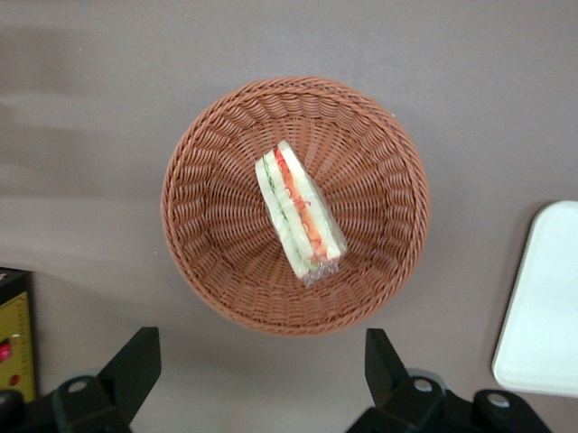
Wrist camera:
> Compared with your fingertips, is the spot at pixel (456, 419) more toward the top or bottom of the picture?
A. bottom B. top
A.
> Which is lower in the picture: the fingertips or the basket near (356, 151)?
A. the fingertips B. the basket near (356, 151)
A.
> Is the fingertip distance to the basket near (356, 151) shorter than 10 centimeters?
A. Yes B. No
B.
